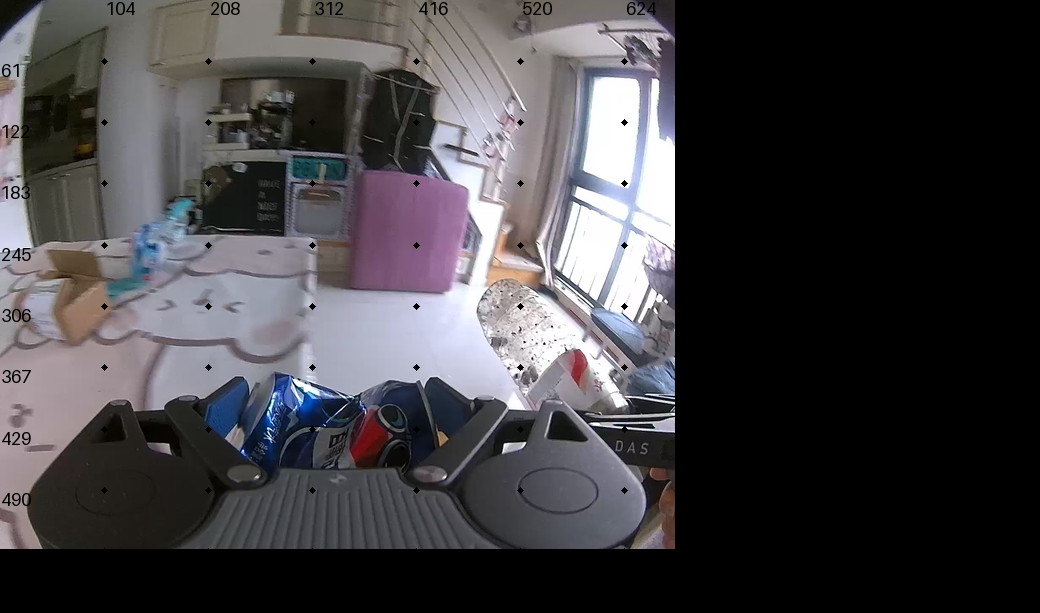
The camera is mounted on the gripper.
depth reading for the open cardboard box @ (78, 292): 0.3 m
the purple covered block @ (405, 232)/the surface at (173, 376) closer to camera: The surface at (173, 376)
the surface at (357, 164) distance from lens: 1.8 m
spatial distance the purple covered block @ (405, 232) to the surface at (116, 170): 2.0 m
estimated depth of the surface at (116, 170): 1.7 m
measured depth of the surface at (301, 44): 1.4 m
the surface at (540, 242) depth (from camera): 2.3 m
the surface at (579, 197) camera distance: 2.0 m
